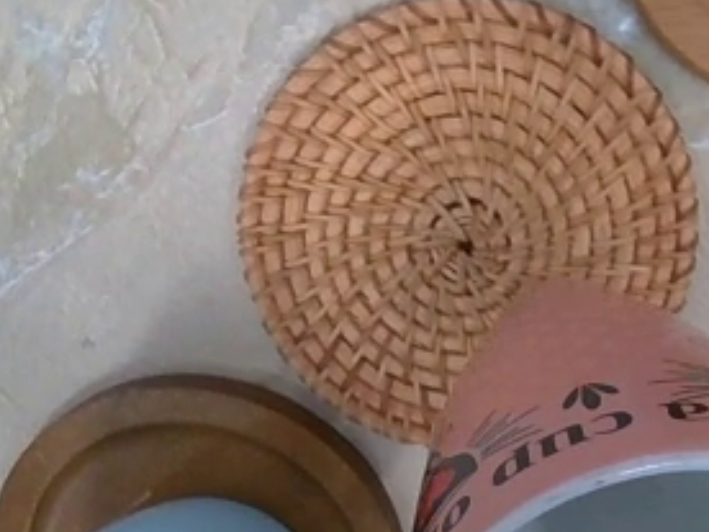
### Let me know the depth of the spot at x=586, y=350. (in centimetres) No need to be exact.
About 14 cm from the camera.

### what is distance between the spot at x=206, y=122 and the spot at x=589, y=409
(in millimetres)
That's roughly 148 mm.

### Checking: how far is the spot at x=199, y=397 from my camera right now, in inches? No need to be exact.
Its depth is about 10 in.

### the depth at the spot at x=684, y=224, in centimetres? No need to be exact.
Roughly 23 cm from the viewpoint.

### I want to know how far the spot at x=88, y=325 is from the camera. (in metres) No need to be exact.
0.26 m or so.

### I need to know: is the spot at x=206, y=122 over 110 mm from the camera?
Yes.

